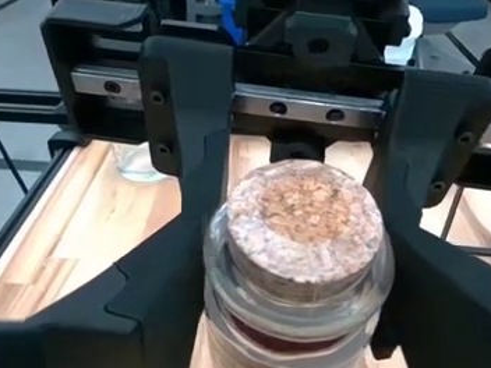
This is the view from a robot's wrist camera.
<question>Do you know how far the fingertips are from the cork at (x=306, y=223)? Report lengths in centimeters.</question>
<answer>2.4 cm</answer>
